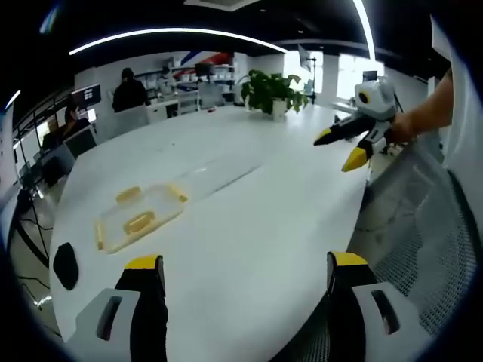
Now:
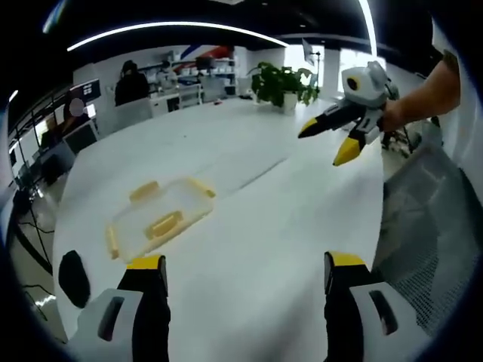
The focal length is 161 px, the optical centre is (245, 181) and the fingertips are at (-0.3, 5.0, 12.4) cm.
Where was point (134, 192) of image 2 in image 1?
[120, 195]
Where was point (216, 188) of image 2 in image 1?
[190, 193]
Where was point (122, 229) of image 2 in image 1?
[108, 225]
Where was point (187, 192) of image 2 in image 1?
[164, 197]
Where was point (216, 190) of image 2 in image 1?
[188, 195]
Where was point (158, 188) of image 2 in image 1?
[140, 192]
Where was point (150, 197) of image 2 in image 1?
[134, 199]
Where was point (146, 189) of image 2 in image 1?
[130, 193]
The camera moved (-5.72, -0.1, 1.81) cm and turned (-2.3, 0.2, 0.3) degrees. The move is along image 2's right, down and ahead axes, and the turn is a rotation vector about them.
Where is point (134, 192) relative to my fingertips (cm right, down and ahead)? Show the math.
Match in image 1: (120, 195)
Lens distortion: too large to triangulate
Depth by eye ≈ 22.3 cm
Right of the camera ≈ -18.7 cm
Down from the camera ≈ 1.9 cm
Offset = (right, down, depth) - fingertips = (-18.7, 1.9, 22.3) - (-0.3, 5.0, 12.4) = (-18.4, -3.1, 9.9) cm
Between the fingers? no
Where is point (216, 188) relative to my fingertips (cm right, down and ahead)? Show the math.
Match in image 1: (190, 193)
Lens distortion: too large to triangulate
Depth by eye ≈ 28.8 cm
Right of the camera = (x - centre x) * depth / focal length = (216 - 245) * 28.8 / 161 = -5.2 cm
Down from the camera = (y - centre y) * depth / focal length = (188 - 181) * 28.8 / 161 = 1.3 cm
Offset = (right, down, depth) - fingertips = (-5.2, 1.3, 28.8) - (-0.3, 5.0, 12.4) = (-4.9, -3.7, 16.4) cm
Between the fingers? no
